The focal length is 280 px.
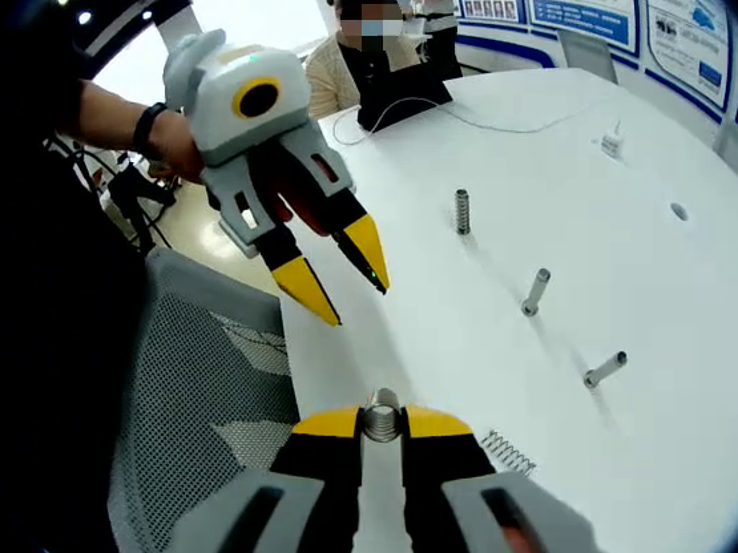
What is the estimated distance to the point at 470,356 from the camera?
0.227 metres

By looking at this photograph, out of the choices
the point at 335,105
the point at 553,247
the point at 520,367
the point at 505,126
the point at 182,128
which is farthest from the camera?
the point at 335,105

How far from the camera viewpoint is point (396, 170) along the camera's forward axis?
0.418 metres

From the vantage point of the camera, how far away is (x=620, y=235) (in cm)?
24.0

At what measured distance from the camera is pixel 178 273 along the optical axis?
0.233 m

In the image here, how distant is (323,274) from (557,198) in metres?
0.321

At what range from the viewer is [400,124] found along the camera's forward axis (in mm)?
521

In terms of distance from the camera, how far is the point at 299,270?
0.511 feet

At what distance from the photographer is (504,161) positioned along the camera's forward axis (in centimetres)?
36.8

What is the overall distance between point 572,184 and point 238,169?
1.337ft

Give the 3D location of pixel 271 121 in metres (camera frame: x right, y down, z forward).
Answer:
(-0.059, -0.093, 0.143)

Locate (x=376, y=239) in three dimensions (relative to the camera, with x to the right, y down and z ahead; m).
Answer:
(0.005, -0.022, 0.171)

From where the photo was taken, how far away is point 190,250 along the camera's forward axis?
2.021m

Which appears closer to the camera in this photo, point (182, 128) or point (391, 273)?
point (182, 128)

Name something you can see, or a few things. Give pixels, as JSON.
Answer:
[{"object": "spring", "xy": [380, 414]}]

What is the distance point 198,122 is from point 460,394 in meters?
0.265

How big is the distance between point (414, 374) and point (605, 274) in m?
0.233

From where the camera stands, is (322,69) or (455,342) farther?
(322,69)
